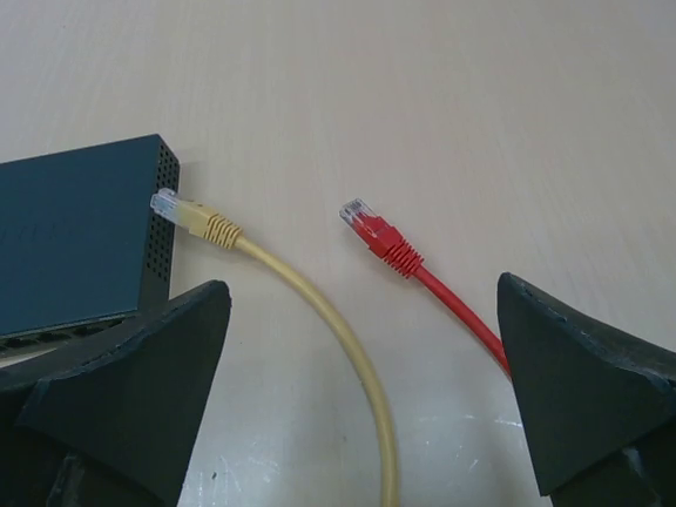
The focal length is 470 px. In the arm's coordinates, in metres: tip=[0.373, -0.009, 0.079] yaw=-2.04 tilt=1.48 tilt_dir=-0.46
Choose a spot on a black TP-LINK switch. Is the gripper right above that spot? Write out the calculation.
Black TP-LINK switch: at (85, 243)
Going straight down, the gripper lands at: (380, 351)
Error right in the image ≈ -0.132 m
Error up in the image ≈ 0.045 m
Image right, in the arm's axes = (cos(yaw), sin(yaw)) = (cos(-2.04), sin(-2.04)) = (-0.452, -0.892)
Image up, in the arm's axes = (-sin(yaw), cos(yaw)) = (0.892, -0.452)
Move = error right × image right + error up × image up = -0.132 × (-0.452, -0.892) + 0.045 × (0.892, -0.452) = (0.100, 0.097) m
Goal = tip + move = (0.373, -0.009) + (0.100, 0.097) = (0.473, 0.088) m
Length of the move = √(0.100² + 0.097²) = 0.139 m
Lined up (within 0.02 m)? 0.139 ≥ 0.02, so no
